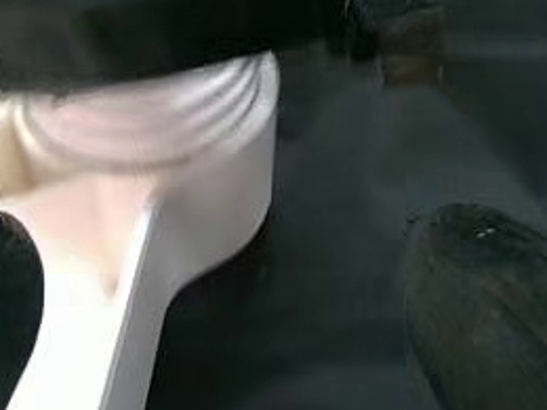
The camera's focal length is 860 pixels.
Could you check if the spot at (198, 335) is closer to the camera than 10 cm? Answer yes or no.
no
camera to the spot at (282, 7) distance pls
approx. 10.9 cm
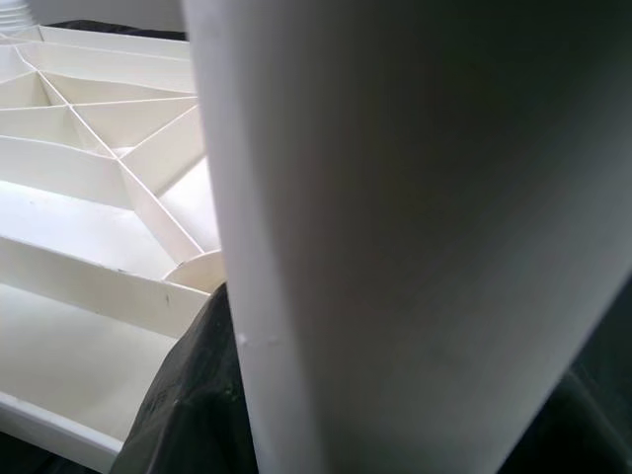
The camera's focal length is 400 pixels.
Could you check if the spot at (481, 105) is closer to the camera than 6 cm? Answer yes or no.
yes
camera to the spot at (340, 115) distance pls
approx. 4.4 cm
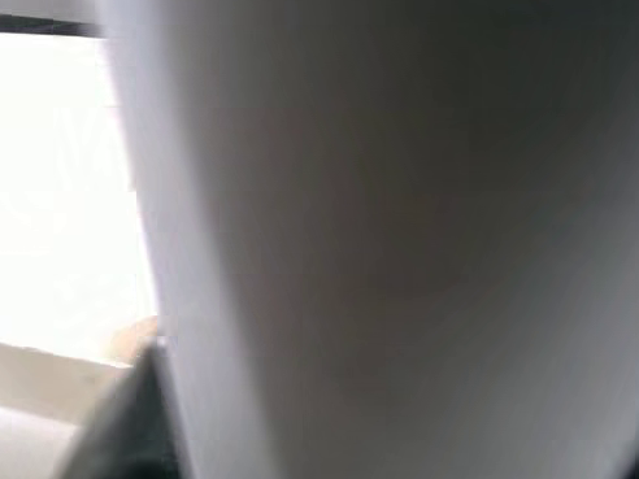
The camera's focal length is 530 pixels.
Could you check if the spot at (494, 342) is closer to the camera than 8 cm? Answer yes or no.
yes
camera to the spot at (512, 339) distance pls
approx. 5.4 cm
